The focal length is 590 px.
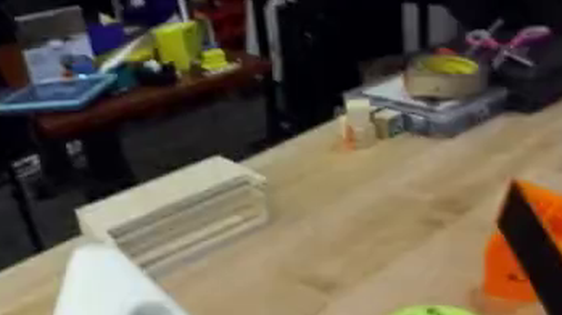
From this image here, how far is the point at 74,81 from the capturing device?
5.592ft

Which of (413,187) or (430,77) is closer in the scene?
(413,187)

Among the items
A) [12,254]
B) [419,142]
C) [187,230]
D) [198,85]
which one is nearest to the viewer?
[187,230]

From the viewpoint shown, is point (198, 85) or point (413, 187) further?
point (198, 85)

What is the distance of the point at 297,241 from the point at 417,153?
0.242 meters

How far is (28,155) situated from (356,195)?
115.45 inches

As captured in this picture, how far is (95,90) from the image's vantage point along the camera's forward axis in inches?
62.26

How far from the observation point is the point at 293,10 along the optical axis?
2.227m

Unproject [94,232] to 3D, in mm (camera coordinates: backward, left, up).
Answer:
(-574, 188, -75)

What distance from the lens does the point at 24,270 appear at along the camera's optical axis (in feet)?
2.029

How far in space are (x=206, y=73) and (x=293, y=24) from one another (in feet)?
2.254

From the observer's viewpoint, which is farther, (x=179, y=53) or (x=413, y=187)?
(x=179, y=53)

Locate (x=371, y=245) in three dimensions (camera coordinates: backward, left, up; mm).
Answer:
(-583, -88, -86)

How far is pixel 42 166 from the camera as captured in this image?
9.427 feet

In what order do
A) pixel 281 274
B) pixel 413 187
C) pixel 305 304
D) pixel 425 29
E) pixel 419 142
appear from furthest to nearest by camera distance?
pixel 425 29 > pixel 419 142 > pixel 413 187 > pixel 281 274 > pixel 305 304

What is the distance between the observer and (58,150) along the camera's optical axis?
9.366 feet

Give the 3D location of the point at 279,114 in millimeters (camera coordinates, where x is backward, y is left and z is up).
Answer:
(-3063, 12, 221)

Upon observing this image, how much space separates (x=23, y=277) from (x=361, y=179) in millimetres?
404

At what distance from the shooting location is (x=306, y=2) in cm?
217.8

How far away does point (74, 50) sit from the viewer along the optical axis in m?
1.815

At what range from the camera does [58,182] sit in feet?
9.470

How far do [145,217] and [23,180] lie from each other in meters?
2.745

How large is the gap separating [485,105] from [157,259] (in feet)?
1.604
